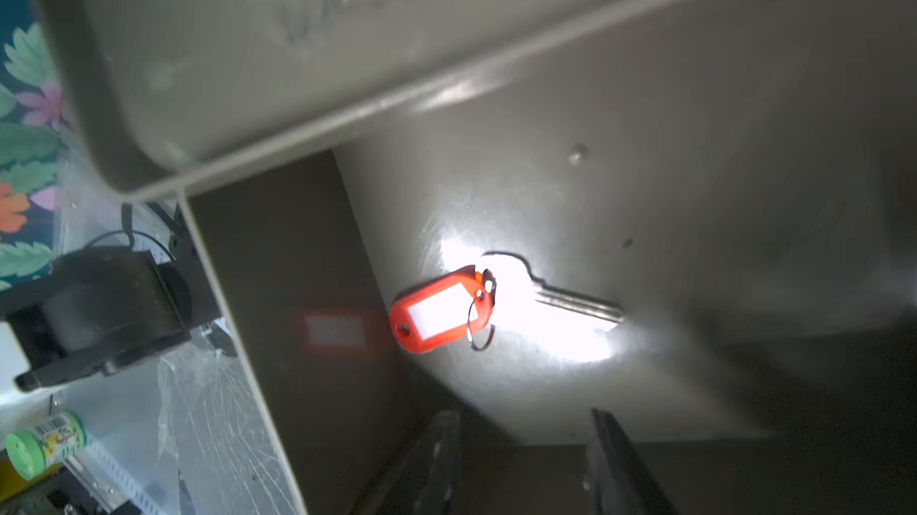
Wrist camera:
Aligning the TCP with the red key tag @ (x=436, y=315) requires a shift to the left.
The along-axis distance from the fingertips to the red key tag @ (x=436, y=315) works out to 0.049m.
